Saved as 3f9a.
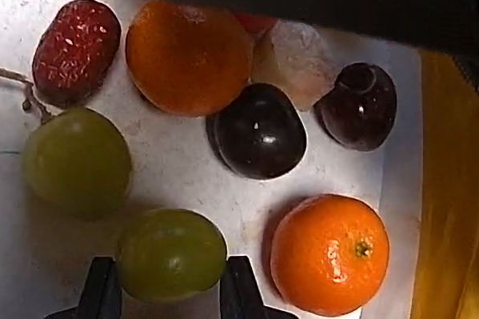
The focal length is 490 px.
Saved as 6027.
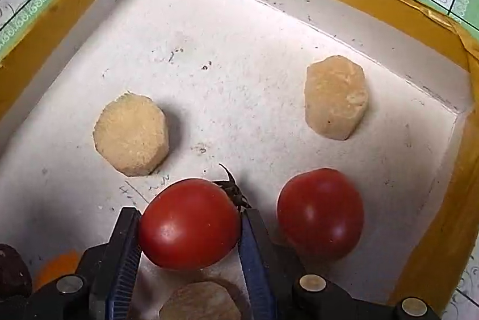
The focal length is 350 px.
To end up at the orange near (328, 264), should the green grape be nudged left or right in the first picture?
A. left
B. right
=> B
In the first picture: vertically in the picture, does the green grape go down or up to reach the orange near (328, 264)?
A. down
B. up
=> A
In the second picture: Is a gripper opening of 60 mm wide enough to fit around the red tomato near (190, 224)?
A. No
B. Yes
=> B
